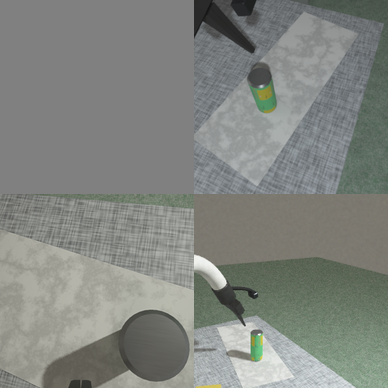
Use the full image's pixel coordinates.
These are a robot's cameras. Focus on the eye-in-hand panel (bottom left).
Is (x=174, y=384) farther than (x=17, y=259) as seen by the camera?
No

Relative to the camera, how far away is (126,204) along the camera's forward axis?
0.330 m

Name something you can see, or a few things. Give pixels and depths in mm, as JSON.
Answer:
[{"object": "can", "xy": [154, 345], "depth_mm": 140}]

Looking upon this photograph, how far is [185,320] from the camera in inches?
10.58

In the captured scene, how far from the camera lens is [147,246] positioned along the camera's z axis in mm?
305

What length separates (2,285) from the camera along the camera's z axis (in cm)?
31.6

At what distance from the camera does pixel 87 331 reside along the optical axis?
0.281 m

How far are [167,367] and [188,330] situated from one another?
0.498 ft

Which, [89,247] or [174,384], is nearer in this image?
[174,384]

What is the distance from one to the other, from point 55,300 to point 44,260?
0.241ft

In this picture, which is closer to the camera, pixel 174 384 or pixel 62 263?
pixel 174 384

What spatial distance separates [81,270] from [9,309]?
13.1 cm

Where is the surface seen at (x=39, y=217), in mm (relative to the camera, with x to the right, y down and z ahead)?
(-103, -133, 344)

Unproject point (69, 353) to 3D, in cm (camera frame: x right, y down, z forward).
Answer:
(-4.0, 9.1, 27.6)

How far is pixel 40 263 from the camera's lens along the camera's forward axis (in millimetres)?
318

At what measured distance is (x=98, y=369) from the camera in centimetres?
26.6

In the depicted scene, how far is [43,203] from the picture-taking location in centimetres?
35.0

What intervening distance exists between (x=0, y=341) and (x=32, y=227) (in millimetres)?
199
